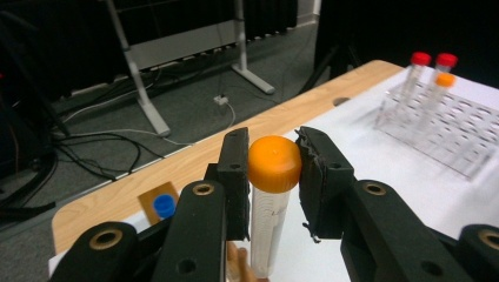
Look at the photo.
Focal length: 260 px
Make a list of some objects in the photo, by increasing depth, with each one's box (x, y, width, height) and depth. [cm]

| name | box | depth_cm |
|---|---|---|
| clear test tube rack | [375, 83, 124, 97] | 33.9 |
| black cable | [0, 202, 55, 19] | 102.0 |
| black curtain | [315, 0, 184, 87] | 124.4 |
| black cable | [0, 153, 56, 55] | 129.8 |
| black cable | [54, 133, 110, 48] | 139.1 |
| black curtain | [0, 0, 128, 101] | 164.9 |
| black curtain | [114, 0, 120, 45] | 169.3 |
| black cable | [154, 53, 64, 37] | 217.6 |

